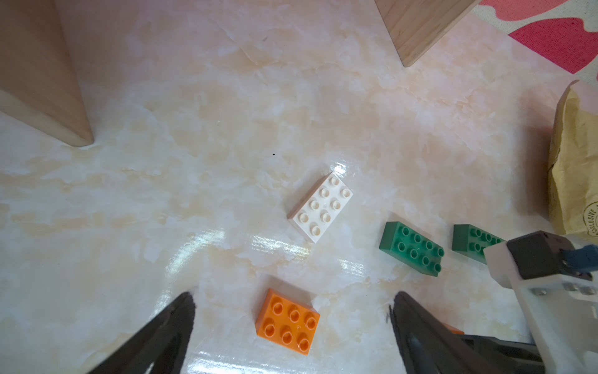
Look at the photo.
<question>Is the dark green two-by-four brick at pixel column 403, row 243 less than 0.052 m wide?
1. Yes 2. No</question>
<answer>1</answer>
<question>Tell me whether the orange brick at pixel column 287, row 321 needs to go down or up in the image to reach the white two-by-four brick at pixel column 314, row 213.
1. down 2. up</question>
<answer>2</answer>
<question>right or left: where does the orange brick at pixel column 287, row 321 have to go to get to the dark green two-by-four brick at pixel column 403, row 243?
1. right 2. left</question>
<answer>1</answer>
<question>Would you say the white two-by-four brick at pixel column 314, row 213 is wider than 0.016 m?
1. Yes 2. No</question>
<answer>1</answer>
